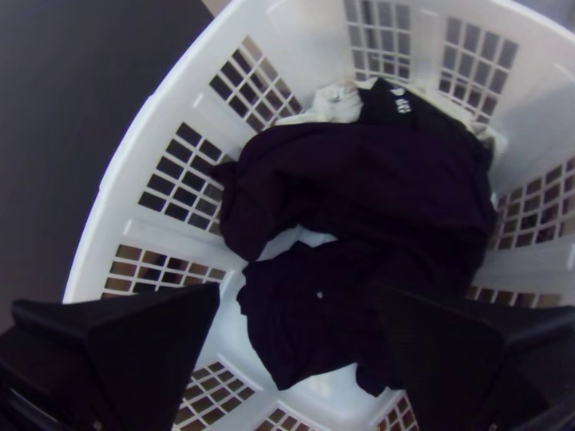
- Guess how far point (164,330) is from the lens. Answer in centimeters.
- about 6.8 centimeters
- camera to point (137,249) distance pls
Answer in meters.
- about 0.286 meters
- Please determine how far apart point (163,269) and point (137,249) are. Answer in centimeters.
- about 5.1 centimeters
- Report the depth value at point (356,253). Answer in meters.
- about 0.294 meters
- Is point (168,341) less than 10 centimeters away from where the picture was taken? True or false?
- true
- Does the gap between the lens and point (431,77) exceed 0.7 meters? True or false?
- false
